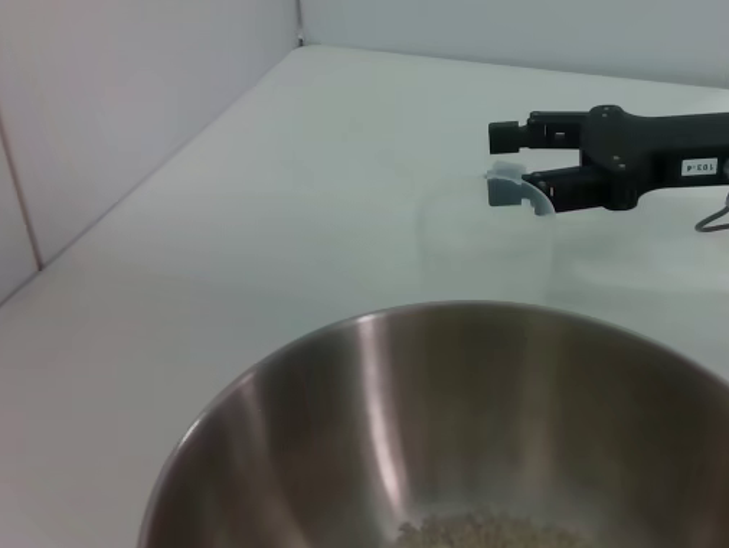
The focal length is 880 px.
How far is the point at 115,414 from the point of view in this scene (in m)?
0.444

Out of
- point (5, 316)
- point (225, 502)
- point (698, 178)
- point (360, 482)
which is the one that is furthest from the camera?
point (5, 316)

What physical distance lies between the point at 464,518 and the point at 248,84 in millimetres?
487

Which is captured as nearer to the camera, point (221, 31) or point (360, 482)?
point (360, 482)

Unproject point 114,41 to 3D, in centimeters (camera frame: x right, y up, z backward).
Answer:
(-15.9, 14.9, -56.5)

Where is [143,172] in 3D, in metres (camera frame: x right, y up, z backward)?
(-0.157, 0.072, -0.628)

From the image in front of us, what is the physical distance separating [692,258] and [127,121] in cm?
37.8

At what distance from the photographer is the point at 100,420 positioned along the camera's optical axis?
44.1 cm

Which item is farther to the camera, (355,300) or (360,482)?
(355,300)

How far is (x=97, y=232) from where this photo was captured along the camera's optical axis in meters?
0.579

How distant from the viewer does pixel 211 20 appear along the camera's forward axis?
676mm

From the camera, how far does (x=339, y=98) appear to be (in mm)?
742

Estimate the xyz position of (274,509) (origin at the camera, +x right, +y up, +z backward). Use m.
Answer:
(-0.034, -0.090, -0.340)

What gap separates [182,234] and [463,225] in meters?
0.184

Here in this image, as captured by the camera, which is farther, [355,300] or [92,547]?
[355,300]

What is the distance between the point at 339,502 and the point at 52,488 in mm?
138

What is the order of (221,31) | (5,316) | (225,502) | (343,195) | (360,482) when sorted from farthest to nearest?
1. (221,31)
2. (343,195)
3. (5,316)
4. (360,482)
5. (225,502)

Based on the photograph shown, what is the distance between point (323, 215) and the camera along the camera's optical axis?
1.937ft

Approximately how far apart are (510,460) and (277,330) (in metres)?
0.167

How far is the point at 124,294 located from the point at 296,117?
0.820 ft

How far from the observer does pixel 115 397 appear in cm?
45.4

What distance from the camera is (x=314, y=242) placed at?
0.564 metres

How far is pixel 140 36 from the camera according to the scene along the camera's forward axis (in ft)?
1.938
